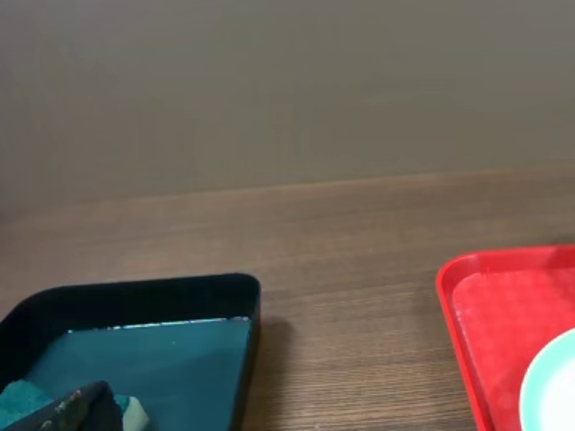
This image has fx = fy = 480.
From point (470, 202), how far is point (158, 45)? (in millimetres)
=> Around 385 millimetres
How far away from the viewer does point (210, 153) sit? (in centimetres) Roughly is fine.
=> Around 62 centimetres
